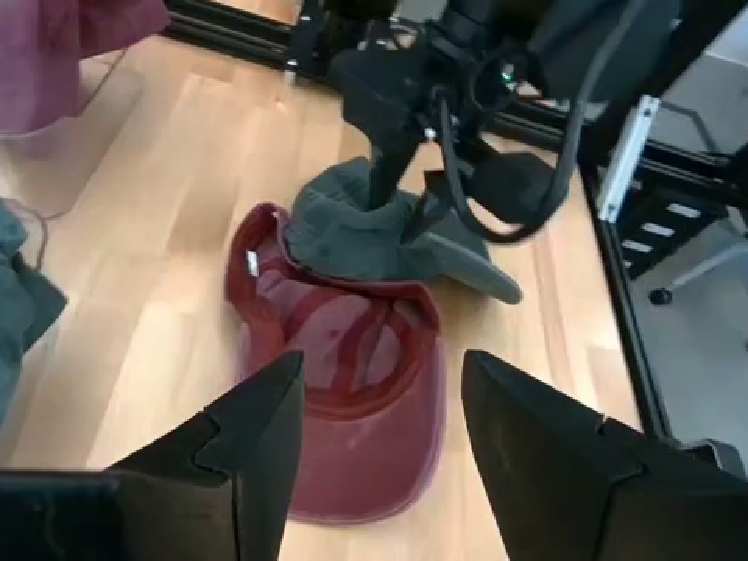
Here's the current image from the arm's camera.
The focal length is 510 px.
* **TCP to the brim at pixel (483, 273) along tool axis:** 13 inches
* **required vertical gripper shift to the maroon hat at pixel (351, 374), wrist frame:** 6 inches down
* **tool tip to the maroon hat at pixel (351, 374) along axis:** 11 inches
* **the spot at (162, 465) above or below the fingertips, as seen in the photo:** below
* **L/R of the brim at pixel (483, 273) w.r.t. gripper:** right
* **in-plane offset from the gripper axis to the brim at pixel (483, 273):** 5 inches right and 3 inches down
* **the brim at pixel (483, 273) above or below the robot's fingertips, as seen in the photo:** above
